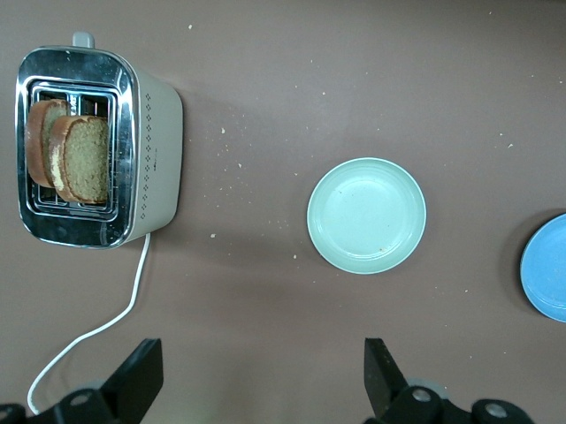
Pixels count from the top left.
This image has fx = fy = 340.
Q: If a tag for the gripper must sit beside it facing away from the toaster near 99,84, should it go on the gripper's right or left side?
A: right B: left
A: A: right
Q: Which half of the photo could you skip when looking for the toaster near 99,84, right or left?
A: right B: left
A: A: right
